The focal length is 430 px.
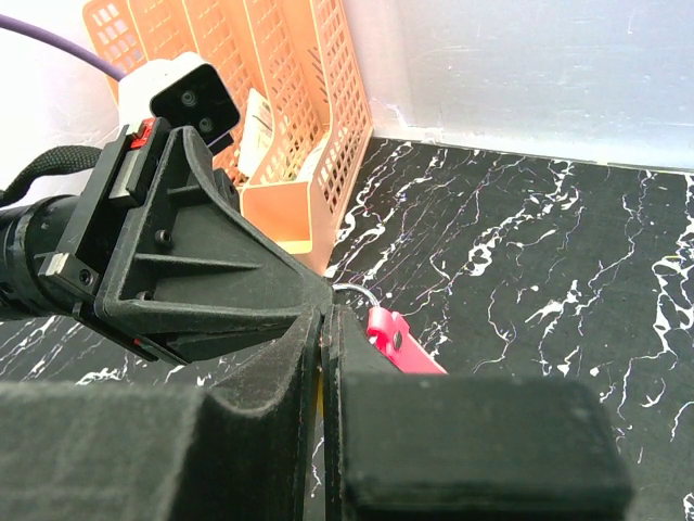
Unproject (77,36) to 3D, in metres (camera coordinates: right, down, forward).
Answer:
(-0.388, -0.327, 0.606)

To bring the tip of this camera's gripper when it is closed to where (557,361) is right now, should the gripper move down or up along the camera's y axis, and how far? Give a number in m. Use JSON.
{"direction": "down", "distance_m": 0.060}

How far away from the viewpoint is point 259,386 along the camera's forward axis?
78mm

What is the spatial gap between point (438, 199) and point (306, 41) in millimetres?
299

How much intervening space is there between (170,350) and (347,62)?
1.645 ft

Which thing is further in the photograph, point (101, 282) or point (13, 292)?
point (13, 292)

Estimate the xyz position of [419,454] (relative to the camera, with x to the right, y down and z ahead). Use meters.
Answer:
(0.005, 0.014, 0.031)

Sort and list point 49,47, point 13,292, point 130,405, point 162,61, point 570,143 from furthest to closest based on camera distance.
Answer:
point 49,47 → point 570,143 → point 162,61 → point 13,292 → point 130,405

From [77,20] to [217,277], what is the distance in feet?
2.135

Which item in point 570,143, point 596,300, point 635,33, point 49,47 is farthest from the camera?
point 49,47

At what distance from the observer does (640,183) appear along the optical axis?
0.436 m

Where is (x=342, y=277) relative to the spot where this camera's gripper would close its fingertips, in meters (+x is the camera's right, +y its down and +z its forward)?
(0.002, -0.003, 0.315)

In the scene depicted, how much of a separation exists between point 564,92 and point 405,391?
0.540 meters

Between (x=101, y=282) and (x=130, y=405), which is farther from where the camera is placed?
(x=101, y=282)

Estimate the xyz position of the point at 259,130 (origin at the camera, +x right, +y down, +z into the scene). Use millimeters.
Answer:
(-124, -189, 601)

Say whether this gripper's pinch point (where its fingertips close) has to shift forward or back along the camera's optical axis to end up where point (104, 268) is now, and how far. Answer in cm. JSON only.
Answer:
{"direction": "forward", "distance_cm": 1.9}

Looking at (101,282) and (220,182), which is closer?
(101,282)

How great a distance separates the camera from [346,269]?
1.544 feet

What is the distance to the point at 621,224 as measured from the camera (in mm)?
408

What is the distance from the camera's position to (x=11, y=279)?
7.31 inches

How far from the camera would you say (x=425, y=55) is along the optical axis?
54.7cm

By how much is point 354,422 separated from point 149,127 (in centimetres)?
19.6

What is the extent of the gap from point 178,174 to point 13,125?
0.558 meters

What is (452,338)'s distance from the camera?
375 mm

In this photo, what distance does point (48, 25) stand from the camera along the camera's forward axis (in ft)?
1.893

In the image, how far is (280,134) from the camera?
22.30 inches

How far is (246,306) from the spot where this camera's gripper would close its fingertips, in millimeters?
31
